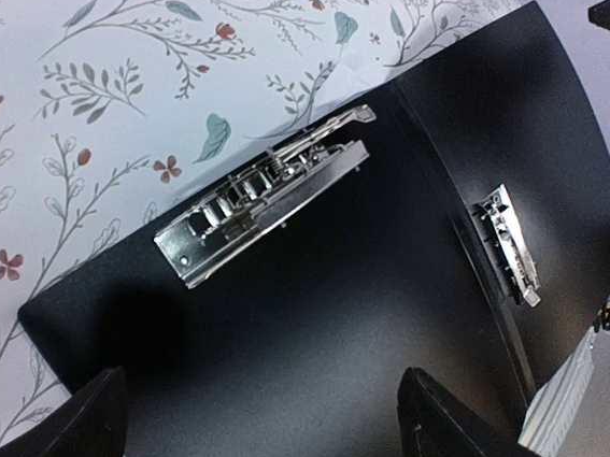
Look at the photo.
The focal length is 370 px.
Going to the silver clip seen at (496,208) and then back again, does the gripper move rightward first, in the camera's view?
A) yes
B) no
A) yes

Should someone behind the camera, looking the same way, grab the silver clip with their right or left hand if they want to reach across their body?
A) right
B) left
B) left

